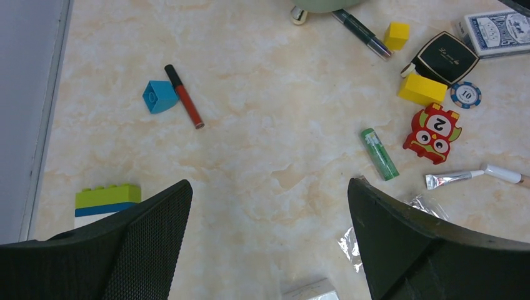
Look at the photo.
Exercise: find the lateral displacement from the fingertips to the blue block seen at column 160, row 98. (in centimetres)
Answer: 14.1 cm left.
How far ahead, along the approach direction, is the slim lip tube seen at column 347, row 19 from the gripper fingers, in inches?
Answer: 12.4 in.
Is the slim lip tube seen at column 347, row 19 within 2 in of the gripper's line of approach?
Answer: No.
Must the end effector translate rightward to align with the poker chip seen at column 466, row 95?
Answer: Yes.
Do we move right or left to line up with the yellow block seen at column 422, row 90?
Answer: Right.
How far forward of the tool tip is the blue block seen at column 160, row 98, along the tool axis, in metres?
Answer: 0.194 m.
